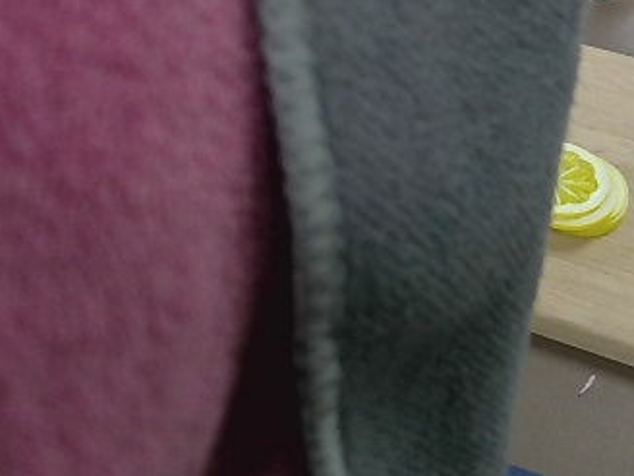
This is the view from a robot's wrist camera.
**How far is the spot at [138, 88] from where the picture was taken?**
77 mm.

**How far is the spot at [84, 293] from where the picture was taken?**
75 mm.

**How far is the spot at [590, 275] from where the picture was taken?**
478 mm.

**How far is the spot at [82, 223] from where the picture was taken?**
74 mm.

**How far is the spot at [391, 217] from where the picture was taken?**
96 mm.

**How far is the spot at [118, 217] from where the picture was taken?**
76 mm.

